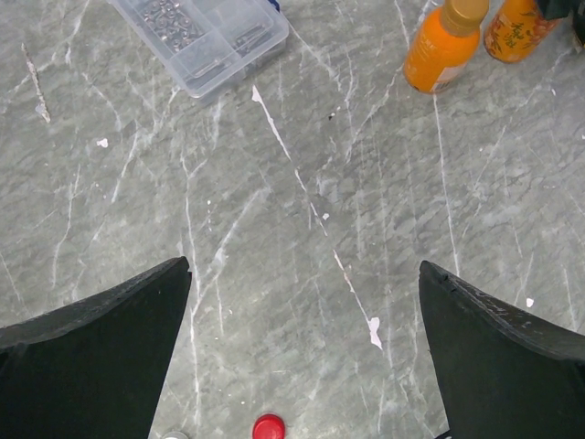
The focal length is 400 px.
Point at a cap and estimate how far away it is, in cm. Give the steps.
Pixel: (456, 20)
Opposite edges: (440, 17), (483, 17)
Span in pixels = 483 - 440 = 43 px
Real span ≈ 4.0 cm
Distance = focal length * real span / span in pixels = 400 * 4.0 / 43 = 37.2 cm
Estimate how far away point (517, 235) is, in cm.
44.8
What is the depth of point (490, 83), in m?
0.485
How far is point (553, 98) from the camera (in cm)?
48.8
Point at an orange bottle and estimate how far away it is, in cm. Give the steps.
Pixel: (445, 41)
Opposite edges: (421, 27), (472, 56)
Span in pixels = sqrt((472 - 421)^2 + (56 - 27)^2) = 59 px
Real span ≈ 6.1 cm
Distance = focal length * real span / span in pixels = 400 * 6.1 / 59 = 41.4 cm
